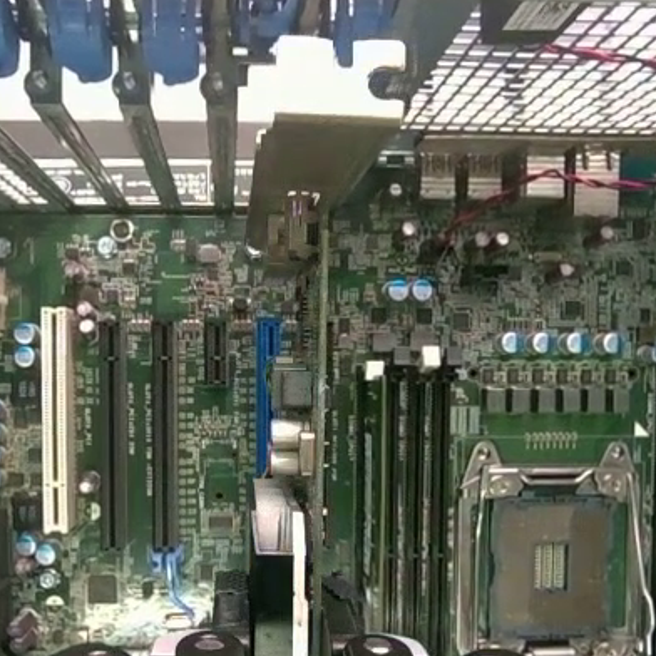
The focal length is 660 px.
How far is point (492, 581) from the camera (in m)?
0.267
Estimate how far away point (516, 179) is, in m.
0.237
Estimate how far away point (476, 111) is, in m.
0.206
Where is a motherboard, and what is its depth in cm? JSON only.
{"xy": [521, 265], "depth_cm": 26.5}
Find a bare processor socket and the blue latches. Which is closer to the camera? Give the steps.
Bare processor socket: pixel (549, 559), depth ≈ 26.8 cm
Blue latches: pixel (77, 20), depth ≈ 13.5 cm
Depths: 13.5 < 26.8
Closer: blue latches
